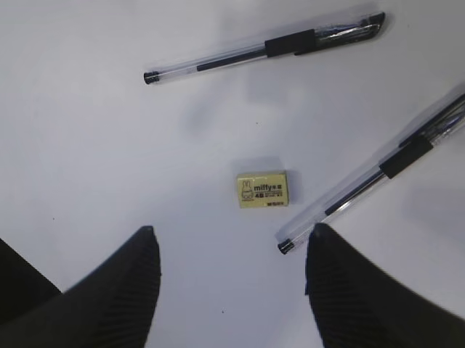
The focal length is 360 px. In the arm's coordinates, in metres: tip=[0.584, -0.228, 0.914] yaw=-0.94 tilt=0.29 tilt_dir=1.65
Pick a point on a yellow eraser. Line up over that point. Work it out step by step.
Yellow eraser: at (262, 190)
Where the gripper would land: (272, 149)
Error right in the image ≈ -0.004 m
Error up in the image ≈ -0.024 m
Image right, in the arm's axes = (cos(yaw), sin(yaw)) = (cos(-0.94), sin(-0.94)) = (0.590, -0.808)
Image up, in the arm's axes = (-sin(yaw), cos(yaw)) = (0.808, 0.590)
Move = error right × image right + error up × image up = -0.004 × (0.590, -0.808) + (-0.024) × (0.808, 0.590) = (-0.022, -0.011) m
Goal = tip + move = (0.584, -0.228) + (-0.022, -0.011) = (0.562, -0.239) m
Length of the move = √((-0.022)² + (-0.011)²) = 0.025 m
Lined up before the move (within 0.02 m)? 0.025 ≥ 0.02, so no
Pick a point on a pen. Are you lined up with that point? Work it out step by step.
Pen: at (335, 35)
Where the gripper would land: (272, 149)
Error right in the image ≈ 0.033 m
Error up in the image ≈ 0.071 m
Image right, in the arm's axes = (cos(yaw), sin(yaw)) = (cos(-0.94), sin(-0.94)) = (0.590, -0.808)
Image up, in the arm's axes = (-sin(yaw), cos(yaw)) = (0.808, 0.590)
Move = error right × image right + error up × image up = 0.033 × (0.590, -0.808) + 0.071 × (0.808, 0.590) = (0.077, 0.015) m
Goal = tip + move = (0.584, -0.228) + (0.077, 0.015) = (0.661, -0.213) m
Length of the move = √(0.077² + 0.015²) = 0.078 m
Lined up (within 0.02 m)? 0.078 ≥ 0.02, so no
